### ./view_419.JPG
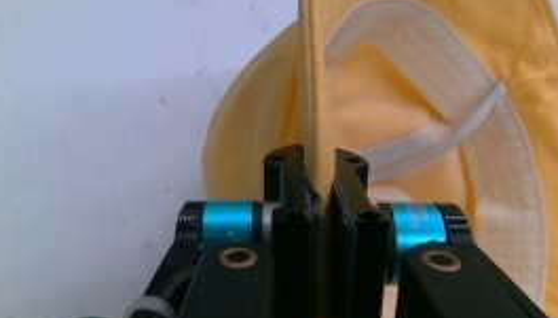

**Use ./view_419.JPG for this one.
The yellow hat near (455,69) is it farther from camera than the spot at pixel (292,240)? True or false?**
true

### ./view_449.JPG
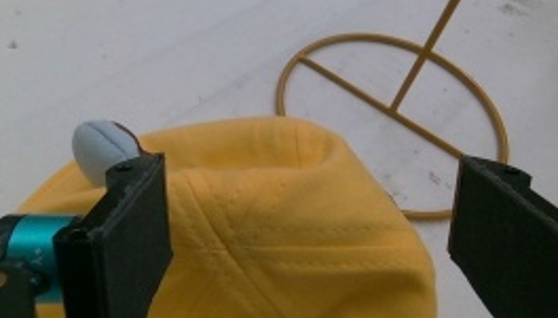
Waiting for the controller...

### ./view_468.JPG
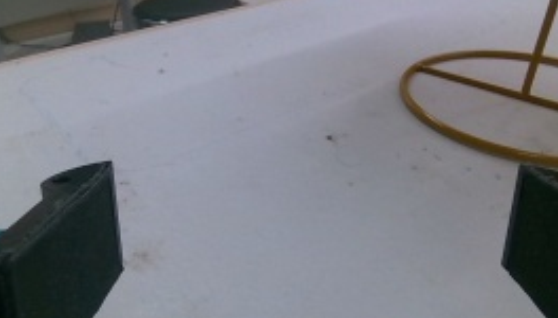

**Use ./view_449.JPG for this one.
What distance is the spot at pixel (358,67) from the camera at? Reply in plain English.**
The distance between the lens and the spot at pixel (358,67) is 33.7 centimeters.

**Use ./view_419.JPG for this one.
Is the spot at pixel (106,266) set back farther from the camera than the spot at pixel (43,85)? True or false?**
false

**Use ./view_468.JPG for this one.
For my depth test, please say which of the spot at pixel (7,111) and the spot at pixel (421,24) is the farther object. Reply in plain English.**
Comparing how far the spot at pixel (7,111) and the spot at pixel (421,24) are from the camera, the farther is the spot at pixel (421,24).

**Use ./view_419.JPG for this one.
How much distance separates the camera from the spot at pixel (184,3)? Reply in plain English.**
The z-distance from the camera to the spot at pixel (184,3) is 31.4 centimeters.

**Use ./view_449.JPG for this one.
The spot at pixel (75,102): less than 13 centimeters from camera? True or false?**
false

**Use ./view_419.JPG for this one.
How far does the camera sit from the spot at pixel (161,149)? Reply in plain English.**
The distance from the camera to the spot at pixel (161,149) is 23.9 centimeters.

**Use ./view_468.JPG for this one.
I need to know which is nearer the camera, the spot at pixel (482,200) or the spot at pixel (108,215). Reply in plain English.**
For the spot at pixel (482,200) versus the spot at pixel (108,215), closer to the camera is the spot at pixel (108,215).

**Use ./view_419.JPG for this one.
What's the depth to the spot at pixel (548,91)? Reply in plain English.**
The spot at pixel (548,91) sits 21.5 centimeters from the camera.

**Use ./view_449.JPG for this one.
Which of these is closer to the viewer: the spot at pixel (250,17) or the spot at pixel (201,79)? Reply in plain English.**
Checking the spot at pixel (250,17) against the spot at pixel (201,79), the one with less depth is the spot at pixel (201,79).

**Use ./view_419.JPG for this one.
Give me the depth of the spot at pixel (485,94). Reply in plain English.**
The spot at pixel (485,94) has a depth from the camera of 21.7 centimeters.

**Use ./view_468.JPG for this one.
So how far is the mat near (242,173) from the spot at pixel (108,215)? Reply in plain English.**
The Euclidean distance from the mat near (242,173) to the spot at pixel (108,215) measures 14.0 centimeters.

